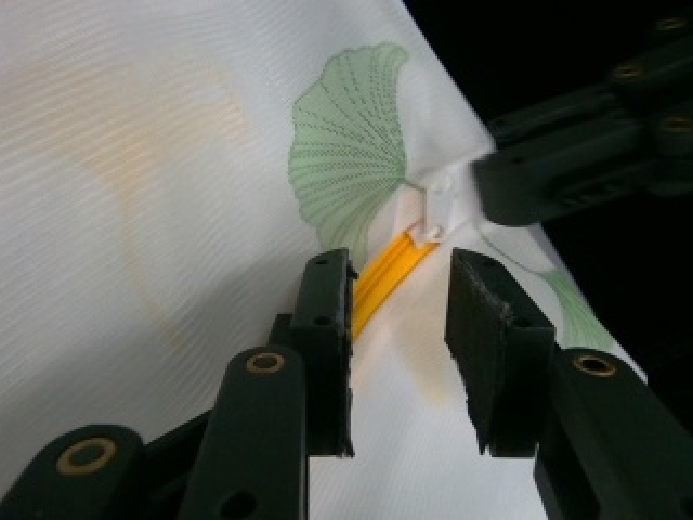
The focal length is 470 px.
Is the camera more than 210 mm away from the white slider at column 436, row 211? Answer: no
What is the Euclidean distance between the white slider at column 436, row 211 and the point at column 659, row 176? Answer: Close to 59 mm.
What depth would a depth sensor at the camera report for the point at column 512, row 447? Answer: The depth is 73 mm.
The orange zip at column 388, row 274 is how far from the camera? Answer: Somewhere near 127 mm.
Is the point at column 497, row 475 further away from the camera than the point at column 185, row 382? Answer: yes
Quick check: how far is the point at column 367, row 196 from the point at column 497, row 475? Answer: Approximately 91 mm.
The point at column 367, row 196 vs the point at column 267, row 241: is the first one farther from the camera? Answer: yes
